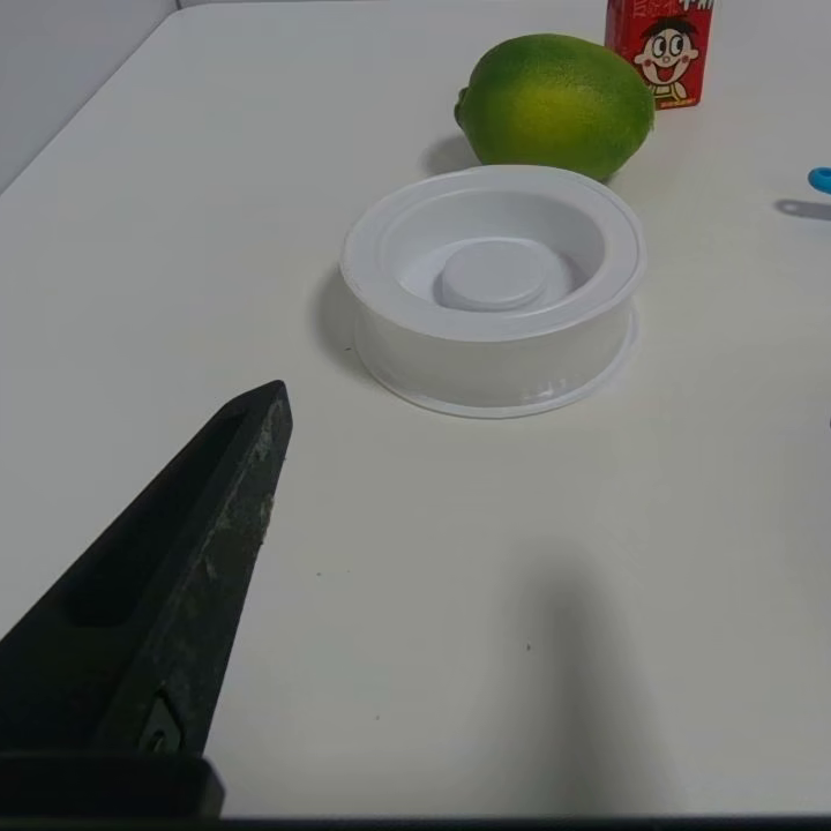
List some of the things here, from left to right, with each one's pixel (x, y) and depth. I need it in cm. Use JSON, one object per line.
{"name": "white round container", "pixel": [488, 291], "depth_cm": 26.4}
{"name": "green lime", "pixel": [546, 99], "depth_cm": 30.3}

